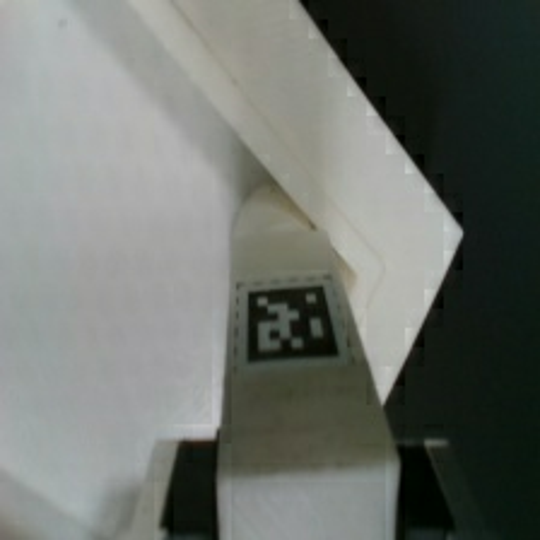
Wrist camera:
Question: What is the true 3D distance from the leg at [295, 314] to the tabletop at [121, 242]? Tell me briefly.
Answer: It's about 8.6 centimeters.

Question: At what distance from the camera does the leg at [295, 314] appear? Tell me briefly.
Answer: Depth: 8.7 centimeters.

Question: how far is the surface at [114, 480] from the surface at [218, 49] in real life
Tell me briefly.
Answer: I'd say 11.9 centimeters.

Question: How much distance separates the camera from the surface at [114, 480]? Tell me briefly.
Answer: It's roughly 16.7 centimeters from the lens.

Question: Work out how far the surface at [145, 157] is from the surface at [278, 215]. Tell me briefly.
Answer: Straight line: 5.0 centimeters.

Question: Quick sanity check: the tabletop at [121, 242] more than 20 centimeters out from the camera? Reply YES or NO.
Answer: NO.

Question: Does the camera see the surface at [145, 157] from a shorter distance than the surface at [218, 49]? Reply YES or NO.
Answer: NO.

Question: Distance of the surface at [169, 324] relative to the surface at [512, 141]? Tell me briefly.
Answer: Estimated: 14.6 centimeters.

